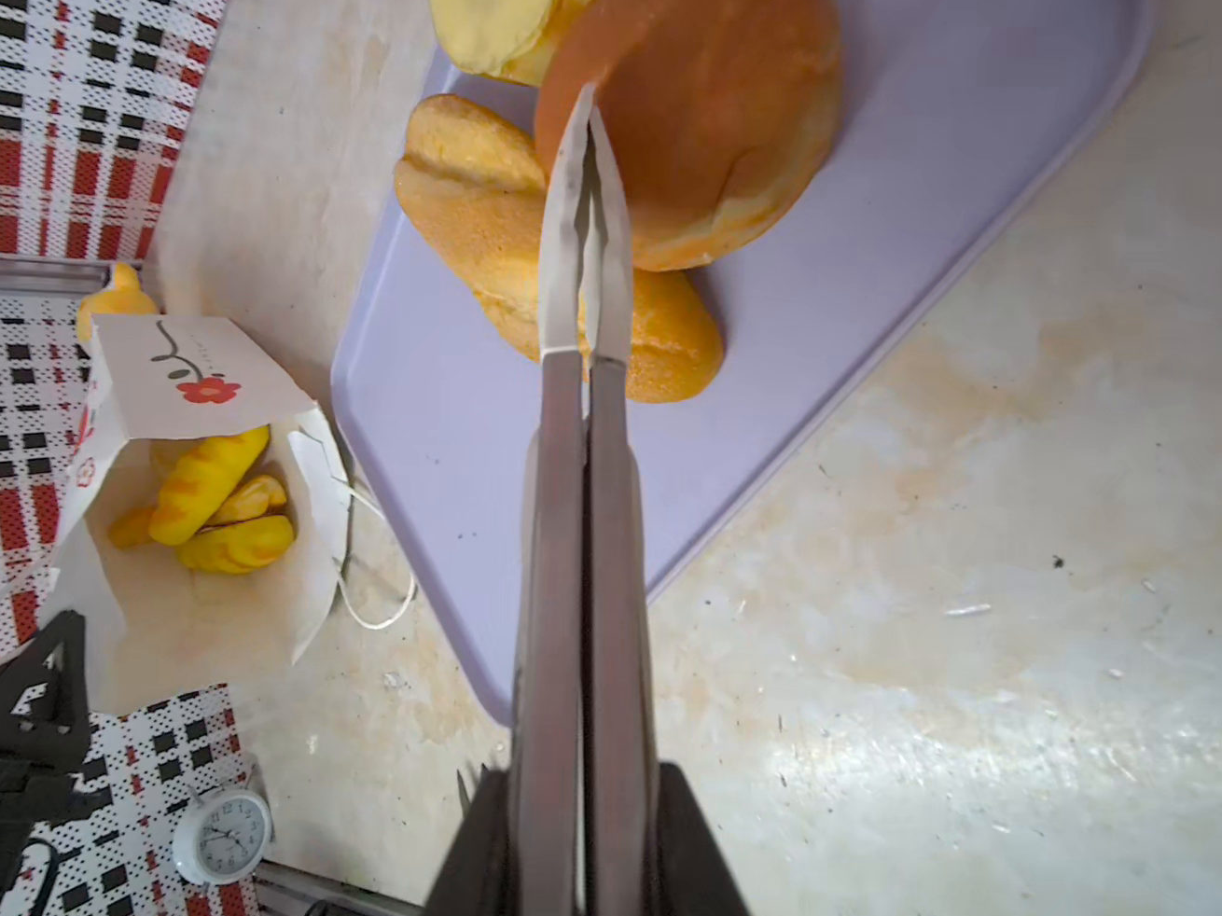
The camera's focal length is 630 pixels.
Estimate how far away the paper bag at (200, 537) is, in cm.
45.8
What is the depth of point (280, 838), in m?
0.678
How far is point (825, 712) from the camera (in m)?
0.228
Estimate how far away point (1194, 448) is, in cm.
15.4
